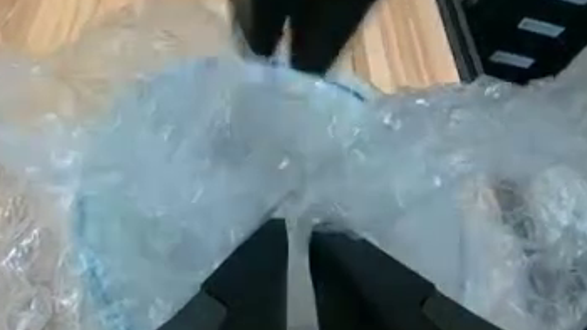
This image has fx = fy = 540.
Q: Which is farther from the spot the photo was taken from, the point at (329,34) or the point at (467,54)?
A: point at (467,54)
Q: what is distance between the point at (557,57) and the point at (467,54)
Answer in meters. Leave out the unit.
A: 0.298
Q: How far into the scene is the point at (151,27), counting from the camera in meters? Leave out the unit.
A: 0.289
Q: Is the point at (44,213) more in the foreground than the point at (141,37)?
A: Yes.
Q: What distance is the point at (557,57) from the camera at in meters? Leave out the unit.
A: 0.609
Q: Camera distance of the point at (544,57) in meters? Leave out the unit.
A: 0.609
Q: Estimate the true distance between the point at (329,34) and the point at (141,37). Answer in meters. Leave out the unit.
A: 0.214
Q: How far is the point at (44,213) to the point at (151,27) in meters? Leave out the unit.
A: 0.126
